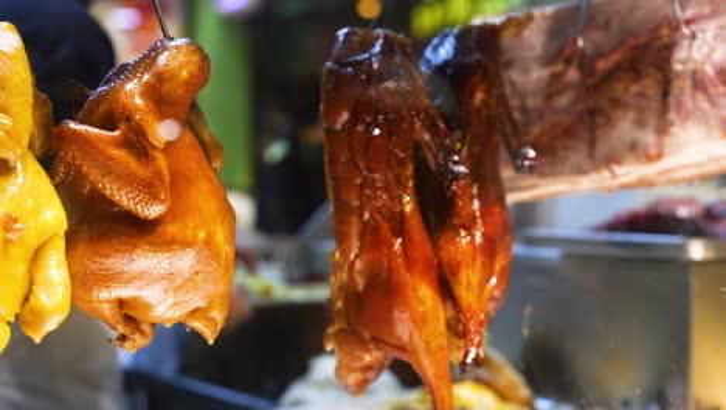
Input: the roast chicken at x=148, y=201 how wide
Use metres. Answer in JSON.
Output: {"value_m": 0.15}
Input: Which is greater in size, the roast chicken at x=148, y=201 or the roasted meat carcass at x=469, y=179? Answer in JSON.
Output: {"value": "roasted meat carcass"}
